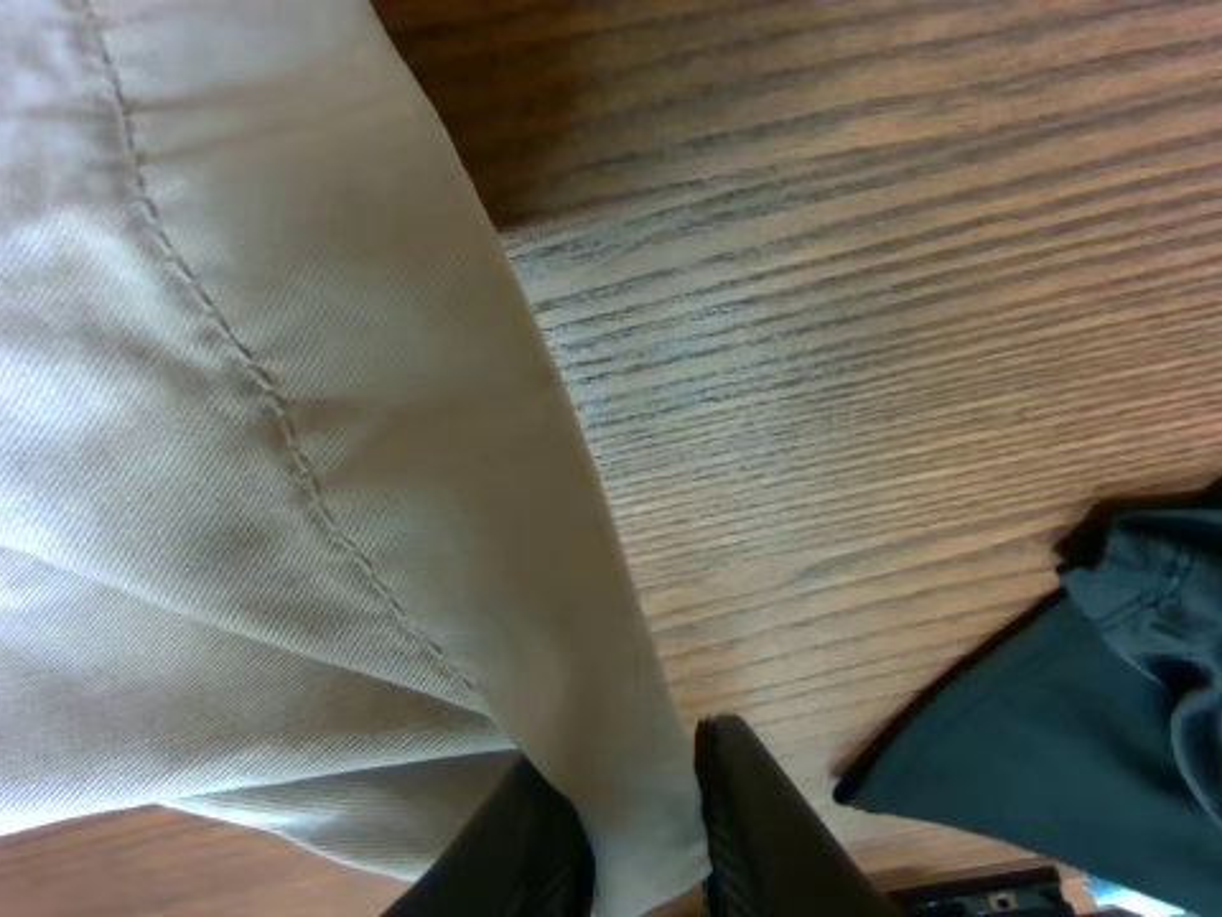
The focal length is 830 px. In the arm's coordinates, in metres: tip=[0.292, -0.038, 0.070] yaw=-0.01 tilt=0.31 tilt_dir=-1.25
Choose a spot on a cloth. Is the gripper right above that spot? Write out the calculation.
Cloth: pixel (151, 227)
Where the gripper would land: (604, 370)
Offset right in the image: about -0.071 m
Offset up in the image: about 0.029 m
Image right, in the arm's axes = (cos(yaw), sin(yaw)) = (cos(-0.01), sin(-0.01)) = (1.000, -0.010)
Image up, in the arm's axes = (-sin(yaw), cos(yaw)) = (0.010, 1.000)
Move = offset right * image right + offset up * image up = -0.071 * (1.000, -0.010) + 0.029 * (0.010, 1.000) = (-0.071, 0.030) m
New position = tip + move = (0.292, -0.038) + (-0.071, 0.030) = (0.221, -0.008) m
Distance to move = sqrt((-0.071)^2 + 0.030^2) = 0.077 m
Lined up (within 0.02 m)? 0.077 >= 0.02, so no
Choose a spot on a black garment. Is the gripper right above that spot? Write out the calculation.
Black garment: pixel (1169, 737)
Where the gripper would land: (604, 370)
Offset right in the image: about 0.155 m
Offset up in the image: about -0.121 m
Image right, in the arm's axes = (cos(yaw), sin(yaw)) = (cos(-0.01), sin(-0.01)) = (1.000, -0.010)
Image up, in the arm's axes = (-sin(yaw), cos(yaw)) = (0.010, 1.000)
Move = offset right * image right + offset up * image up = 0.155 * (1.000, -0.010) + (-0.121) * (0.010, 1.000) = (0.154, -0.123) m
New position = tip + move = (0.292, -0.038) + (0.154, -0.123) = (0.446, -0.161) m
Distance to move = sqrt(0.154^2 + (-0.123)^2) = 0.197 m
Lined up (within 0.02 m)? 0.197 >= 0.02, so no
